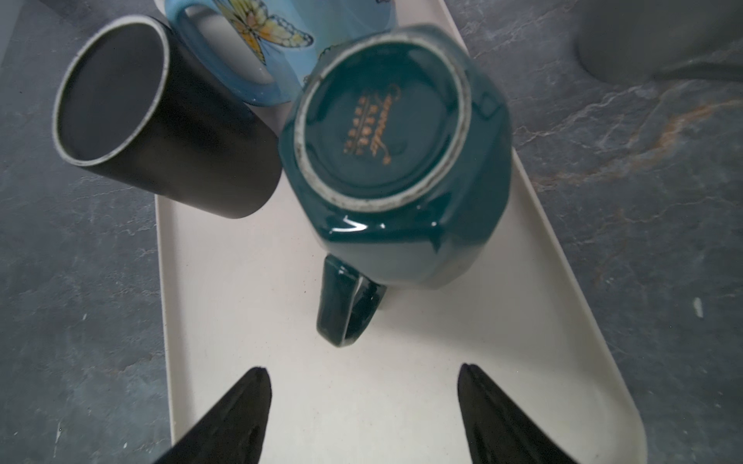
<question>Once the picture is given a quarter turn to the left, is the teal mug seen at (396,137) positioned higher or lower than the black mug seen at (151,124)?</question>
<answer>higher</answer>
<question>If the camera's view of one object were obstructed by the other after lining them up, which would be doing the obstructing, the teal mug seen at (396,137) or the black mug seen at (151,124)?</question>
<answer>the teal mug</answer>
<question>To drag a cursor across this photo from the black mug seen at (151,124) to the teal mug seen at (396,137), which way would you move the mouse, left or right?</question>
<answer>right</answer>
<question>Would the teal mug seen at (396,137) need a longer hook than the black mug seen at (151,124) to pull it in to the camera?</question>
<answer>no</answer>
